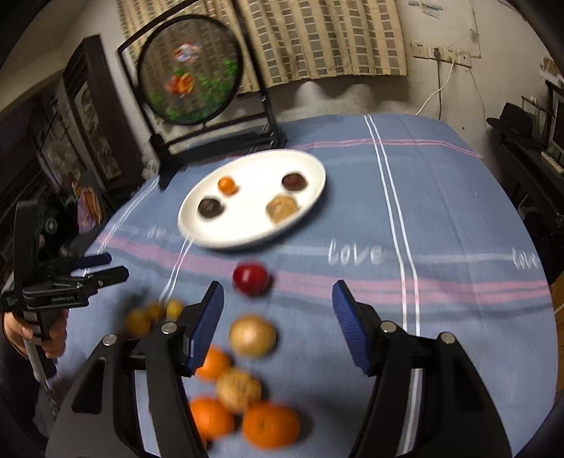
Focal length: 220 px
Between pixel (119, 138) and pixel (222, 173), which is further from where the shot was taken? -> pixel (119, 138)
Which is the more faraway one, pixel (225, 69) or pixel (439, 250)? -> pixel (225, 69)
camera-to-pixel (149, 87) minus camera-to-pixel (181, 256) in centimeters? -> 8.0
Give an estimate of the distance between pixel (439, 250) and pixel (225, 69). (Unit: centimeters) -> 50.8
